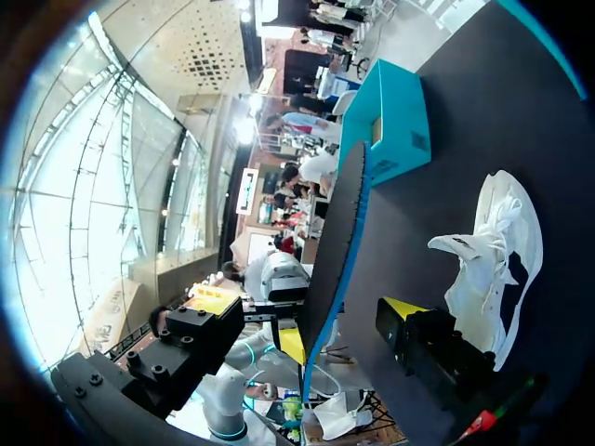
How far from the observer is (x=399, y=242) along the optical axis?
49.1 centimetres

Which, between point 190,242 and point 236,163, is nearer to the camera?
point 190,242

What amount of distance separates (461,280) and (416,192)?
1.052 feet

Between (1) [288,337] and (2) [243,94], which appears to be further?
(2) [243,94]

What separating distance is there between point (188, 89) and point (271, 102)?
2.902 m

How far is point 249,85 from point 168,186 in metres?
4.060

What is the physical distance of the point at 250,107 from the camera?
5.440 m

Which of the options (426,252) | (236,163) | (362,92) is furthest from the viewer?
(236,163)

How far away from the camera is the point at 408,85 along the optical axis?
372 mm

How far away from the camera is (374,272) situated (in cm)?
60.7

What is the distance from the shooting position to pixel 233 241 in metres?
6.733

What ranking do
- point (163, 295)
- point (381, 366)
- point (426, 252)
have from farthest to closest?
1. point (163, 295)
2. point (381, 366)
3. point (426, 252)

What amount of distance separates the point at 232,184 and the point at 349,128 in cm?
652.7

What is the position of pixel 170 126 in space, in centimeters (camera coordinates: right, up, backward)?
(-403.8, 292.9, -398.7)

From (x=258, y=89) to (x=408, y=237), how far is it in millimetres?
6795

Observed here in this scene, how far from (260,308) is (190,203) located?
21.258 ft

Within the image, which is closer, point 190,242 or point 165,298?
point 165,298

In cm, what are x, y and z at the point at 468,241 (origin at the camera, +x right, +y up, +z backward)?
(14.6, -1.2, -13.8)

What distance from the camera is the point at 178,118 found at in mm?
4196

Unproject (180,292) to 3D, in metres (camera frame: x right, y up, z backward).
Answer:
(-4.086, -2.004, -4.931)

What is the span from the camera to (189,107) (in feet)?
14.236

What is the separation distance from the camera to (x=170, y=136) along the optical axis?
4093 millimetres

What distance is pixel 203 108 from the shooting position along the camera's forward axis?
181.26 inches
